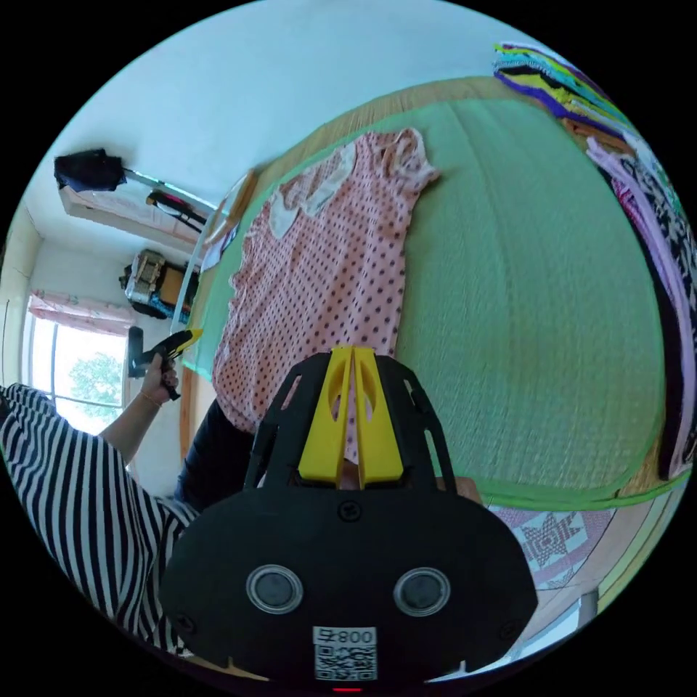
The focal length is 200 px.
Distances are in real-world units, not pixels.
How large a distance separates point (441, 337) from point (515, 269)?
16.1cm

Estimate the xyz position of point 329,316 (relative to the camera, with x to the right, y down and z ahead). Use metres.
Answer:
(-0.047, -0.079, 0.411)

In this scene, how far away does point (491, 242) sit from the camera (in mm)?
258

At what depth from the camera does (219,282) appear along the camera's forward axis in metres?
0.971

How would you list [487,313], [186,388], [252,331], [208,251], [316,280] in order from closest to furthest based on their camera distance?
[487,313], [316,280], [252,331], [208,251], [186,388]

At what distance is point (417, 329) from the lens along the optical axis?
0.313m

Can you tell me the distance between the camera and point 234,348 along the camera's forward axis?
0.642m

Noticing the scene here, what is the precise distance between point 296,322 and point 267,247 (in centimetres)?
41.8

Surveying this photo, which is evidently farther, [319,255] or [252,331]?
[252,331]

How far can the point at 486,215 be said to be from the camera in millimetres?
262

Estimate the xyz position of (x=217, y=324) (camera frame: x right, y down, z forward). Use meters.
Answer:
(-0.649, -0.145, 0.855)

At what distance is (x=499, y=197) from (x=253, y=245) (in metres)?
0.868

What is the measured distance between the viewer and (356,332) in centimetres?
35.8

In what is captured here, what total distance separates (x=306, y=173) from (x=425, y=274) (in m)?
0.738

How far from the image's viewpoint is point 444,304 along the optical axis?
0.967ft

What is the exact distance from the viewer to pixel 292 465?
6.1 cm

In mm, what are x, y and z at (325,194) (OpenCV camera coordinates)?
(-83, -497, 521)

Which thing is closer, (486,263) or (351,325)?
(486,263)

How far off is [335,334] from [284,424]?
1.070 ft

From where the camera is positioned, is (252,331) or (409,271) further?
(252,331)

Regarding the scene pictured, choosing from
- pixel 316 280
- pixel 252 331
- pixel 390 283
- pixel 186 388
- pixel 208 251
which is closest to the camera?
pixel 390 283

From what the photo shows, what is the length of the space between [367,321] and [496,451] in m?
0.285

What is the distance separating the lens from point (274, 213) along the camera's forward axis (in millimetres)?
691
